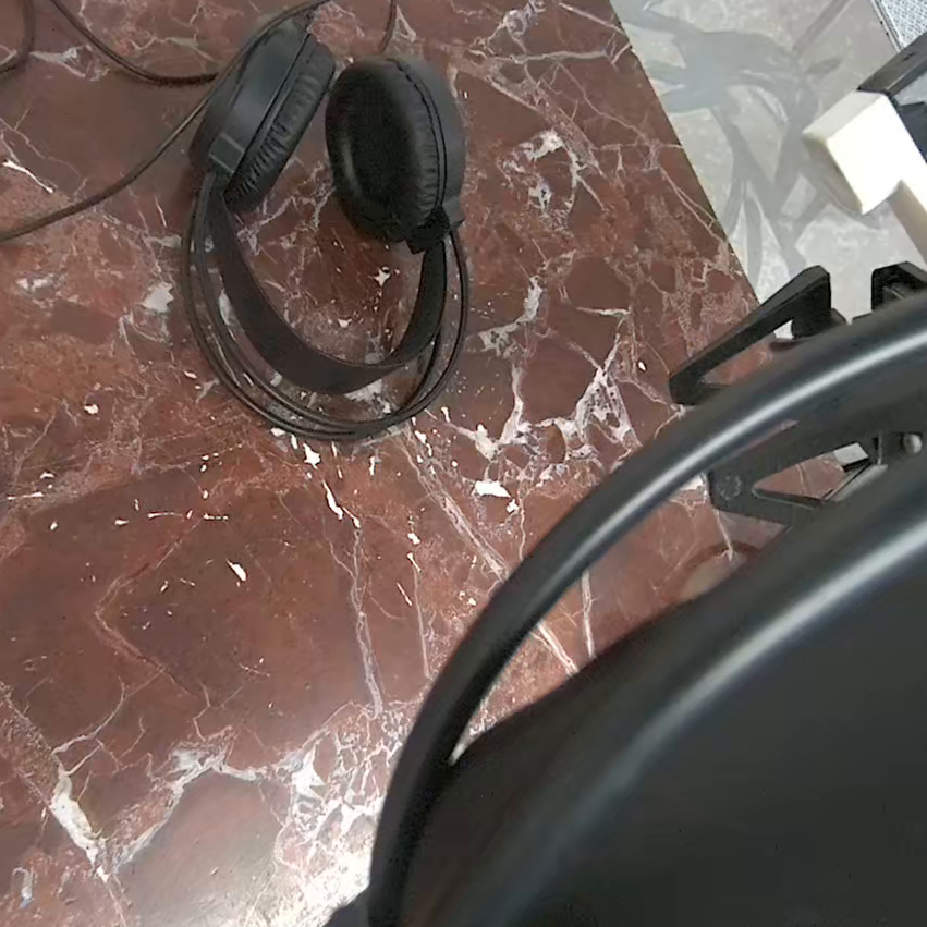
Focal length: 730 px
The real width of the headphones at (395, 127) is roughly 17.1 centimetres.
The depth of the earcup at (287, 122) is 39.8 centimetres.
